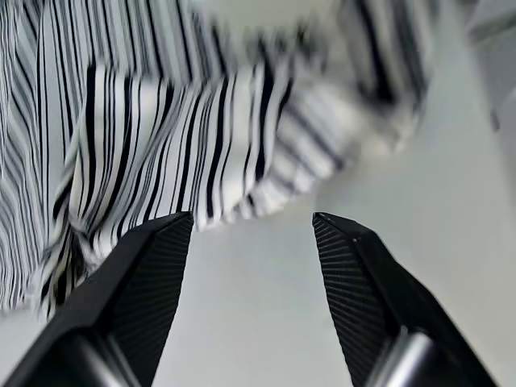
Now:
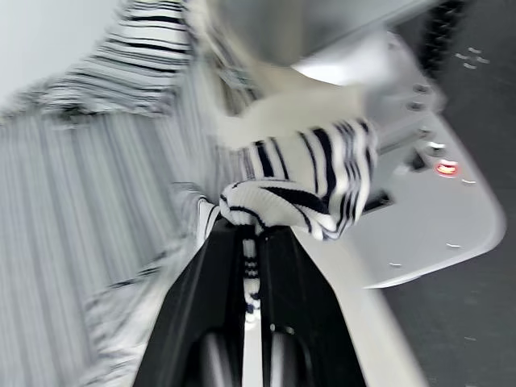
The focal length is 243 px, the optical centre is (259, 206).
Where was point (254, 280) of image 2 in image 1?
moved
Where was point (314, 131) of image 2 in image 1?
moved
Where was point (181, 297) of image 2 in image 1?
on the gripper
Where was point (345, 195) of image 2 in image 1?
moved
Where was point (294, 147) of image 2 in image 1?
moved
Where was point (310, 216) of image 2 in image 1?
moved
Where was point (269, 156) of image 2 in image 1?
moved
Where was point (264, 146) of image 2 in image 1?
moved
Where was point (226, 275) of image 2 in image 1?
on the gripper
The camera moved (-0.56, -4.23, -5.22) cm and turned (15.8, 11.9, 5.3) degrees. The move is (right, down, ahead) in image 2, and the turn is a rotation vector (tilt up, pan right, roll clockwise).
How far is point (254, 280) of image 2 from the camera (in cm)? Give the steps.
Match in image 1: it moved, so can't triangulate
Estimated depth ≈ 7.1 cm
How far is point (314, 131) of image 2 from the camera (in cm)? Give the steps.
Match in image 1: it moved, so can't triangulate
Estimated depth ≈ 10.9 cm
